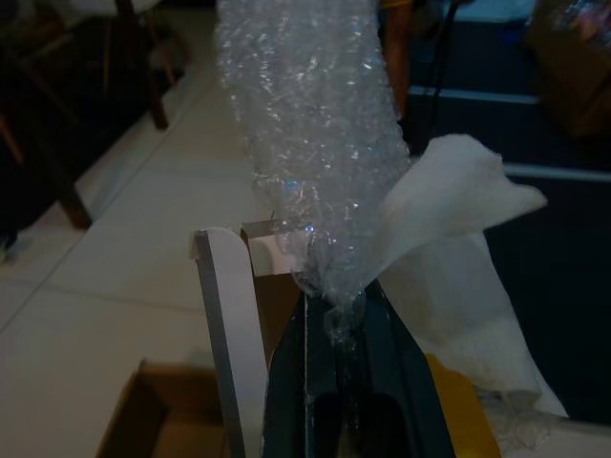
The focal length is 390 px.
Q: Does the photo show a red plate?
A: No
Q: In this image, is the spot at (302,286) over 6 centimetres away from the camera?
A: Yes
